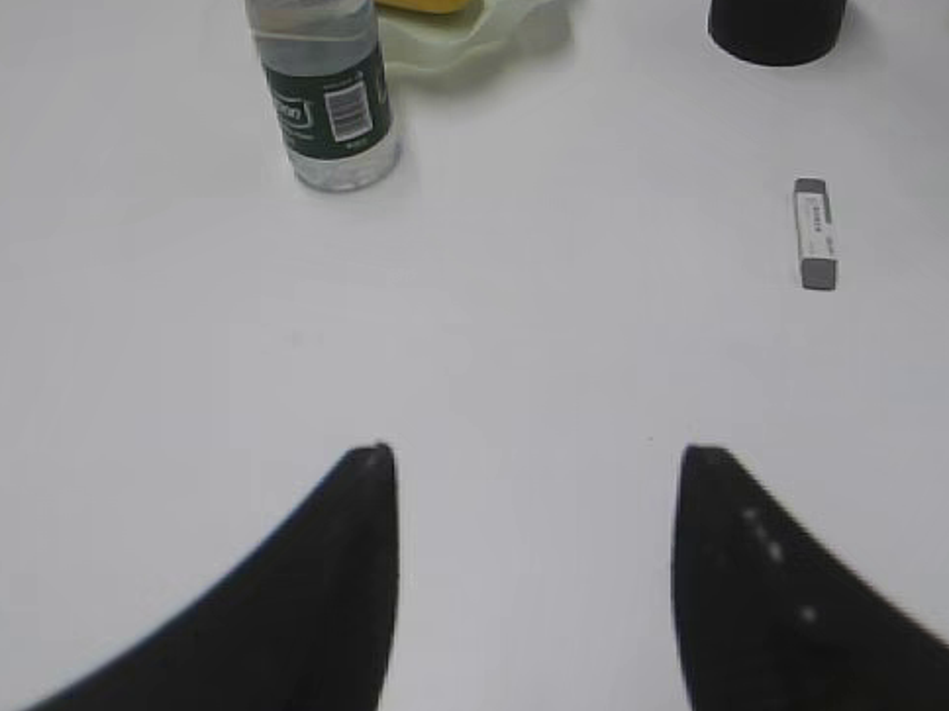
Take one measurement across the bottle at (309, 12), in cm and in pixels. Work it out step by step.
Real span ≈ 5.5 cm
Edges: (251, 25), (372, 0)
Span in pixels = √((372 - 251)² + (25 - 0)²) = 124 px
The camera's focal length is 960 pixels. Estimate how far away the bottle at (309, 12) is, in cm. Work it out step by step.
Depth = focal length · real span / span in pixels = 960 · 5.5 / 124 = 42.6 cm
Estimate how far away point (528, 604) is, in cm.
35.5
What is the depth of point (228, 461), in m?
0.400
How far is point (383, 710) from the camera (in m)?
0.332
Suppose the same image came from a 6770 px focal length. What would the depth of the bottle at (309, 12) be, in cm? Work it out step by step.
Depth = focal length · real span / span in pixels = 6770 · 5.5 / 124 = 300.3 cm
